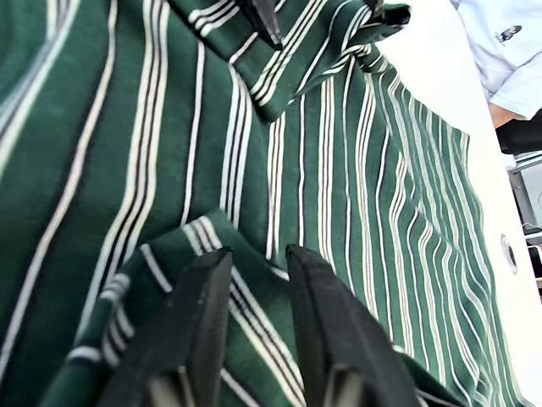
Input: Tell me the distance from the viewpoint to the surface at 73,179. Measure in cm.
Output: 8.4 cm
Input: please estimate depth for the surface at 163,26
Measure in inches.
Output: 4.3 in
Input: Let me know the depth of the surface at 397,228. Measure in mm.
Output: 187 mm
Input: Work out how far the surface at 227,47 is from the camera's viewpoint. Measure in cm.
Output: 12.3 cm
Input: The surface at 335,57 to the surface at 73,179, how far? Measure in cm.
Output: 15.5 cm
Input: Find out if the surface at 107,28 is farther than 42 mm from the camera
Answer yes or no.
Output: Yes
